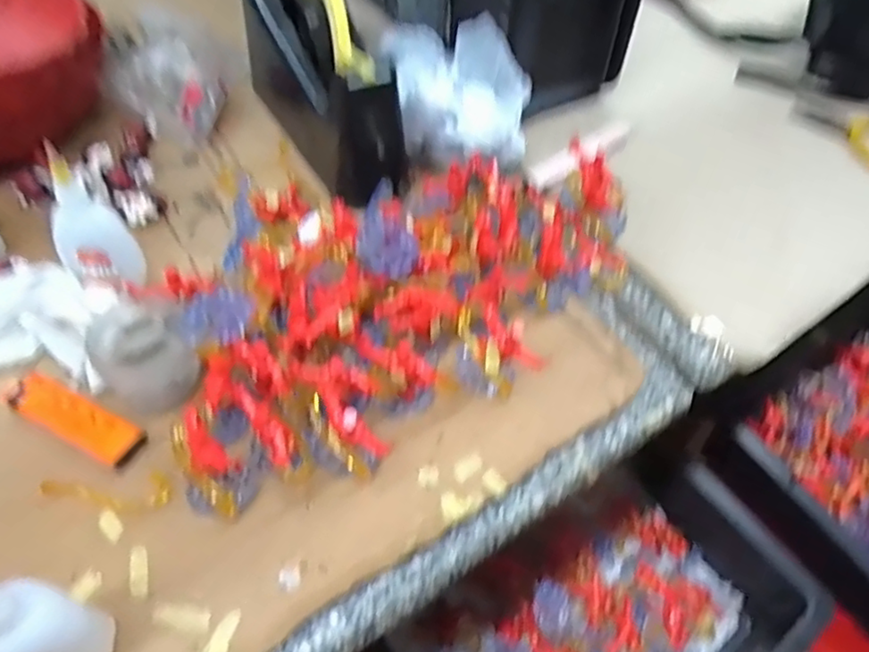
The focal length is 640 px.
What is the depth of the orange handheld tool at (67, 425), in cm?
34.3
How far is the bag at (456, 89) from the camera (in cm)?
49.8
